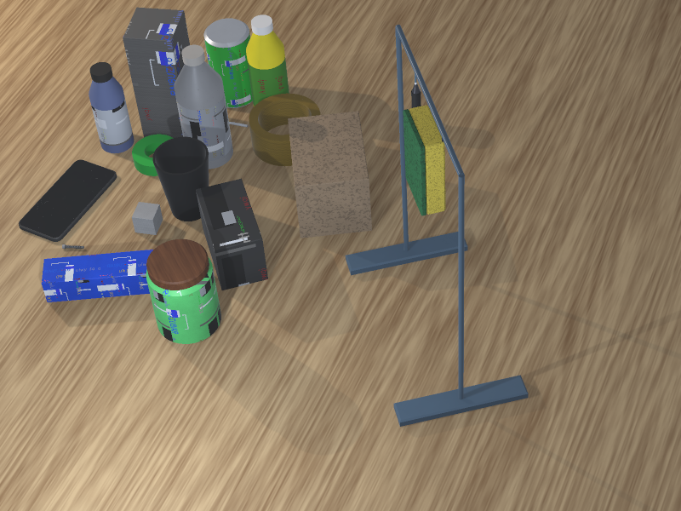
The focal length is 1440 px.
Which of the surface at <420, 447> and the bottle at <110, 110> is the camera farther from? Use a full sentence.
Comparing the surface at <420, 447> with the bottle at <110, 110>, the object at greater depth is the bottle at <110, 110>.

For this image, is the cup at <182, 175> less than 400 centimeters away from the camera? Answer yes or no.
Yes.

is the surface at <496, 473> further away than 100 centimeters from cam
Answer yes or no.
Yes.

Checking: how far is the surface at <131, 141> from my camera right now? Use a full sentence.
The surface at <131, 141> has a depth from the camera of 209 centimeters.

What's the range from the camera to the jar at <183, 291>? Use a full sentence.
In camera coordinates, the jar at <183, 291> has a depth of 176 centimeters.

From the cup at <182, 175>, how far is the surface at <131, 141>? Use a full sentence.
The estimated distance from the surface at <131, 141> to the cup at <182, 175> is 22 centimeters.

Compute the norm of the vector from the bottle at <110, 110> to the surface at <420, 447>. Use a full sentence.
Measured point to point, the bottle at <110, 110> and the surface at <420, 447> are 68 centimeters apart.

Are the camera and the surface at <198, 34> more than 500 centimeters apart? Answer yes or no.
No.

